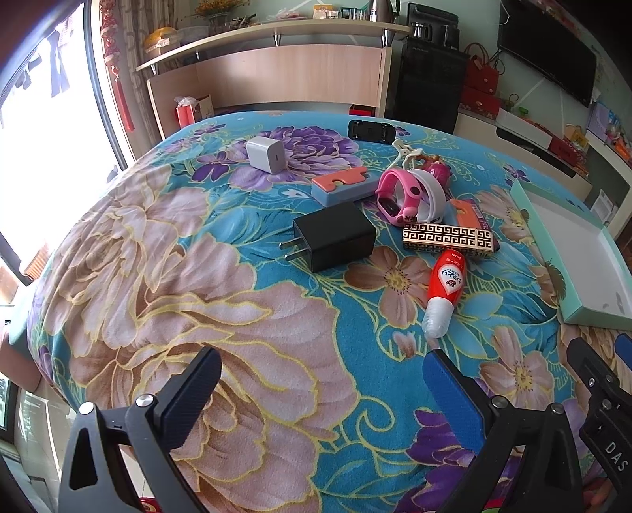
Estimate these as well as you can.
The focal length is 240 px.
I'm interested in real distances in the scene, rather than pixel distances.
spatial distance the point at column 429, row 418 to the point at column 241, row 208: 0.239 meters
spatial distance the point at column 476, row 209 to the point at column 274, row 266: 0.229 meters
spatial distance the point at column 255, row 81 to the point at column 215, row 375: 1.663 meters
the point at column 476, row 209 rearward offset from the point at column 215, row 375: 0.130 meters
